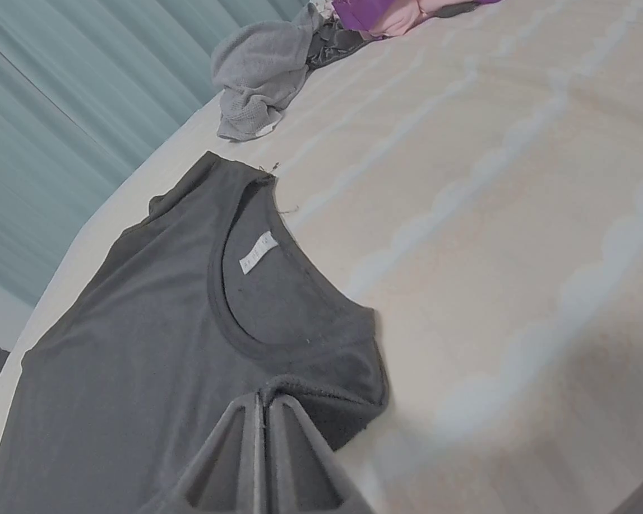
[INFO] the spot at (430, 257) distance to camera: 136 millimeters
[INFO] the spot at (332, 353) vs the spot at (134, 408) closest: the spot at (332, 353)
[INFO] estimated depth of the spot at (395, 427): 99 millimeters
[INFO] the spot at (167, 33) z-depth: 1055 millimeters
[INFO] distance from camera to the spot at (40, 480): 150 millimeters
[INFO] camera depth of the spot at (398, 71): 266 millimeters
